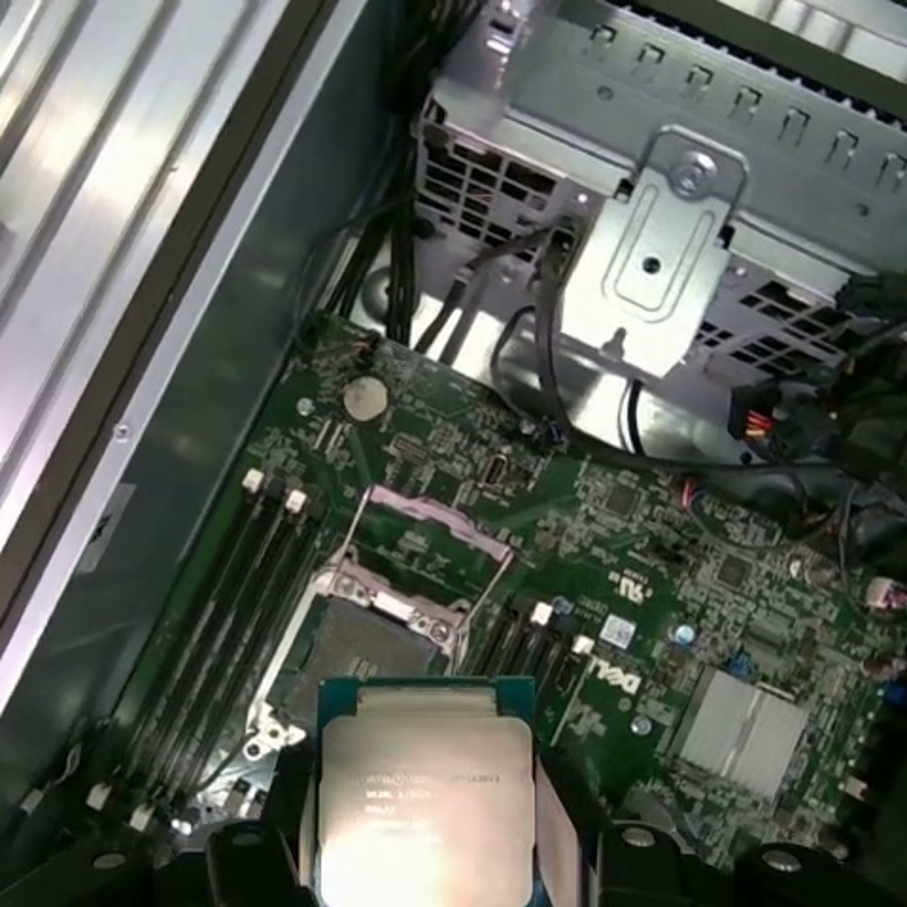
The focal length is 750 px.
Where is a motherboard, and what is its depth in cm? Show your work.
Pixel: (397, 533)
Edge pixels: (195, 542), (831, 827)
Size in pixels = √((831 − 195)² + (827 − 542)²) = 697 px
Physical size ≈ 30.4 cm
Distance = focal length × physical size ÷ size in pixels = 750 × 30.4 ÷ 697 = 32.7 cm
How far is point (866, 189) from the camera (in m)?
0.261
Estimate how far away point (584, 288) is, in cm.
26.0
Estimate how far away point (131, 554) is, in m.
0.264
